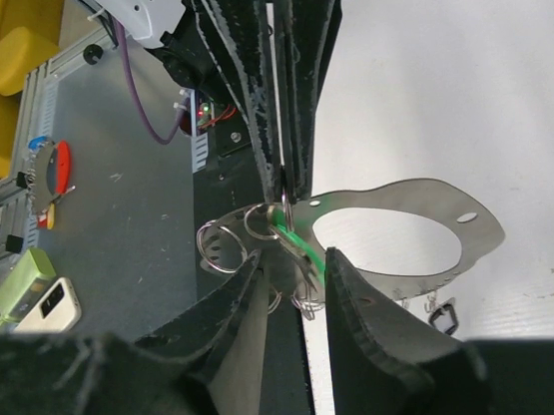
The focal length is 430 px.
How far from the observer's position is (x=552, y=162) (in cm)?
36.4

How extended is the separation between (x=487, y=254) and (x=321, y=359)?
18.4 cm

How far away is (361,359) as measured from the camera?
2.68 inches

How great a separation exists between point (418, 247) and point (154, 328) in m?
0.34

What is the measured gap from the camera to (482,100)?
41.6 centimetres

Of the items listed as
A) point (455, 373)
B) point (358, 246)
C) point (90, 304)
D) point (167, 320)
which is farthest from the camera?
point (90, 304)

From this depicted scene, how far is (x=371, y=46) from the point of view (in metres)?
0.51

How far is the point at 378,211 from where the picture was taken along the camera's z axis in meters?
0.43

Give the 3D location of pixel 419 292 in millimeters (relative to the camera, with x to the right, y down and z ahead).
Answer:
(128, 77, 379)

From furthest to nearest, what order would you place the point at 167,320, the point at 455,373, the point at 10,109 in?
the point at 10,109, the point at 167,320, the point at 455,373

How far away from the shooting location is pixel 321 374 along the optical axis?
41.2cm

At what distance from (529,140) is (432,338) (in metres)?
0.38

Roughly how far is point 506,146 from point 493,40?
0.12 metres

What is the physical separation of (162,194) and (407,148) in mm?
349

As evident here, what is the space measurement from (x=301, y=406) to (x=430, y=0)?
0.47 meters

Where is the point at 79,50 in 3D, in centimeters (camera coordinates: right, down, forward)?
(-39.9, -31.8, 88.9)

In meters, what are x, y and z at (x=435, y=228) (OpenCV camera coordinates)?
(0.150, 0.020, 0.399)

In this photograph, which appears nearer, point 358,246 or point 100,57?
point 358,246

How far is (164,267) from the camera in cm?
57.0

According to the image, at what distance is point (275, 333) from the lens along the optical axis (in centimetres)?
45.4

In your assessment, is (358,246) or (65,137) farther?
(65,137)

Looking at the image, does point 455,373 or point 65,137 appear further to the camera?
point 65,137

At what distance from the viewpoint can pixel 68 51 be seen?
0.92 metres
